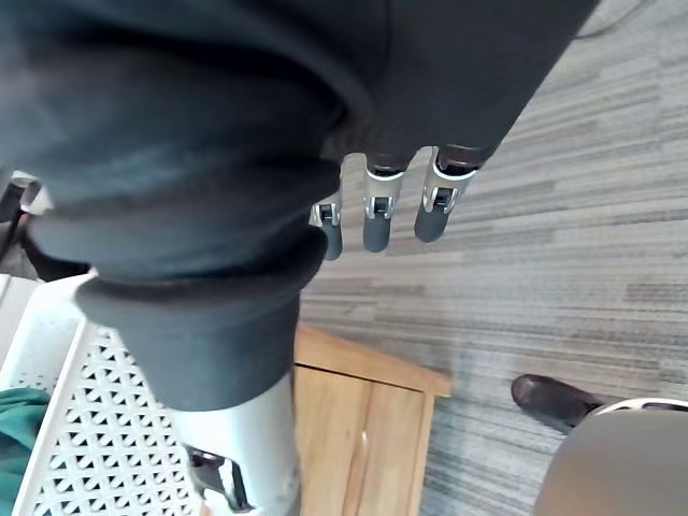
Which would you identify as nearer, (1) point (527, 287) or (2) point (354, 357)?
(2) point (354, 357)

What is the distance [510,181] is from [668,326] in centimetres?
34.5

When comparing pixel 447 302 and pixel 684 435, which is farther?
pixel 447 302

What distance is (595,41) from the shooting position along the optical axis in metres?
0.630

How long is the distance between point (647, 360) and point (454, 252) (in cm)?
33.6

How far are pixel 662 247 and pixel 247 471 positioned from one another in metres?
0.658

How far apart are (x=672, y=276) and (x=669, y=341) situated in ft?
0.310

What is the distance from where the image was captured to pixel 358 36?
0.051 m

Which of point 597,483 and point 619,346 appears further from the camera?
point 619,346

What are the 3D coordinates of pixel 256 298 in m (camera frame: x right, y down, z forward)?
(-0.014, 0.005, 0.059)

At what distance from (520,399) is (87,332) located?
1.902ft

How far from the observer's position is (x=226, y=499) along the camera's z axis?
0.244 feet

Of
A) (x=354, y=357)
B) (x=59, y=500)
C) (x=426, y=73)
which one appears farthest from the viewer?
(x=354, y=357)

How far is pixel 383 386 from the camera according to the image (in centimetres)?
47.1

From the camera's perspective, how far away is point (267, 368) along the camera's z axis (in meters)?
0.069

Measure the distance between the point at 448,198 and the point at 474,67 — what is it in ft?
0.287

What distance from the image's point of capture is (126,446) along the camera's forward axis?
0.253 m

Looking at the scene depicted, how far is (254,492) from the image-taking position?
0.252 ft

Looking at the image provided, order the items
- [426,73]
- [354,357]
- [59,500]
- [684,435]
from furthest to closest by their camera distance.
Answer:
[354,357], [59,500], [684,435], [426,73]

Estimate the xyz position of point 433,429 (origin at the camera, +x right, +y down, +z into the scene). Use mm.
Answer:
(179, 289, 599)

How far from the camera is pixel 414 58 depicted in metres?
0.061

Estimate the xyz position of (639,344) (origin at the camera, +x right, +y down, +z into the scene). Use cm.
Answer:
(43.9, 10.5, 47.0)

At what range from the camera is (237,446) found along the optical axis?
0.071 meters
